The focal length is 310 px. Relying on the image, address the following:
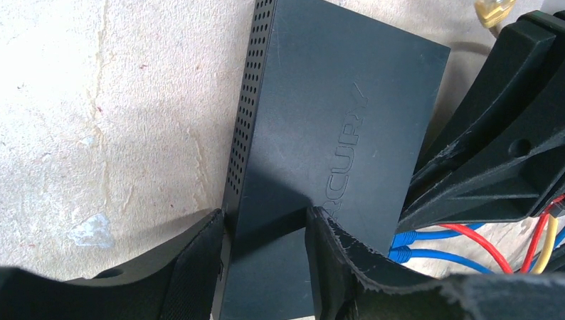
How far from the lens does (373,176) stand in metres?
0.162

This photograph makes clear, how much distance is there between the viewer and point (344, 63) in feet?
0.445

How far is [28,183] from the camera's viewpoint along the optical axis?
0.391ft

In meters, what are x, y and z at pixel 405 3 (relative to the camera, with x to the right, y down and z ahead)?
(0.069, -0.088, 0.170)

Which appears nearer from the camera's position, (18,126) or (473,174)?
(18,126)

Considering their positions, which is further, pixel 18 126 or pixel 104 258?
pixel 104 258

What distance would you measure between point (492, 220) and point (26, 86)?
0.791 feet

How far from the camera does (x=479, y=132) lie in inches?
6.48

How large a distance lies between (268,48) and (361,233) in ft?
0.367

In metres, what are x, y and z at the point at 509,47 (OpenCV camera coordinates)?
(0.111, -0.055, 0.147)

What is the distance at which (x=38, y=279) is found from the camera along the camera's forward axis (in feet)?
0.108

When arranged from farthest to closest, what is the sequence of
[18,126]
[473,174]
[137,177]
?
[473,174] > [137,177] > [18,126]

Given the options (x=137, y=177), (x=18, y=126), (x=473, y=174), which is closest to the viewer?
(x=18, y=126)

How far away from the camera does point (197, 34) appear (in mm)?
130

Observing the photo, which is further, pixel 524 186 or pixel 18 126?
pixel 524 186

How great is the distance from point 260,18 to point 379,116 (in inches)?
2.90

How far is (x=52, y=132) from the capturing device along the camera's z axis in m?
0.118

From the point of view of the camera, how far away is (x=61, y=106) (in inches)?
4.59

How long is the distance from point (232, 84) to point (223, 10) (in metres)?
0.032

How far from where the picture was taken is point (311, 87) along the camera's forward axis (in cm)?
13.2

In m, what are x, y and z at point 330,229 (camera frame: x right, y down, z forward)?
(0.017, 0.025, 0.110)

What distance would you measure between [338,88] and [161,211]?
10.1 cm
